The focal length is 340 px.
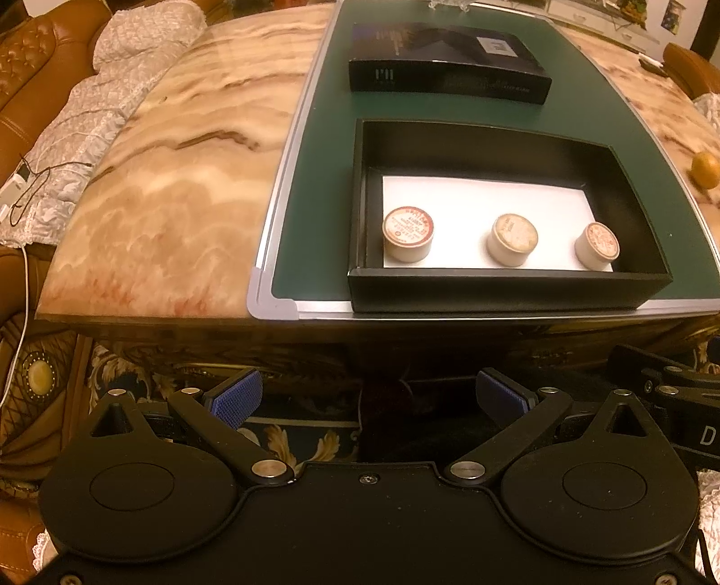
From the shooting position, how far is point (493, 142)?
0.926ft

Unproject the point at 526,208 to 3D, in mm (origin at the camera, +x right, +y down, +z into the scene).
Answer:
(154, -79, 295)

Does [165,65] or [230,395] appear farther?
[165,65]

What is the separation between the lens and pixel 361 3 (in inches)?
23.32

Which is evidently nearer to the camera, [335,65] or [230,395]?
[230,395]

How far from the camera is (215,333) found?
0.298 m

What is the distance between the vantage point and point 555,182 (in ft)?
1.014

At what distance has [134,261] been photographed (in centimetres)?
30.1

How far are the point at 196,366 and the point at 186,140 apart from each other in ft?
1.107

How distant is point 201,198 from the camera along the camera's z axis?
33.3 cm

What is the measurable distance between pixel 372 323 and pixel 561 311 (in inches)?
6.12

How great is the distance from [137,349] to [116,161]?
0.964 ft

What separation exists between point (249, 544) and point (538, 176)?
37.3 centimetres

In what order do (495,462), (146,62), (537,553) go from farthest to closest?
(146,62) → (495,462) → (537,553)

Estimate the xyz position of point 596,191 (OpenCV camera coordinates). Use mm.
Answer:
(251, -108, 295)

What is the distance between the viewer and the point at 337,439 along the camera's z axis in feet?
2.103

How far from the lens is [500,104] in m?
0.377

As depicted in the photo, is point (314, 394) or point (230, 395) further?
point (314, 394)

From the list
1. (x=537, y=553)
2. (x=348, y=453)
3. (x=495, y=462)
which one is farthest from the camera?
(x=348, y=453)

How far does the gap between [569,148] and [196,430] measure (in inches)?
14.40

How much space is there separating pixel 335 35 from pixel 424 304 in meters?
0.550

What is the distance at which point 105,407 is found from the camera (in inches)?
2.85

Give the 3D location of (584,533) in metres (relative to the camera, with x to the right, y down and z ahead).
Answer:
(0.036, 0.040, 0.036)
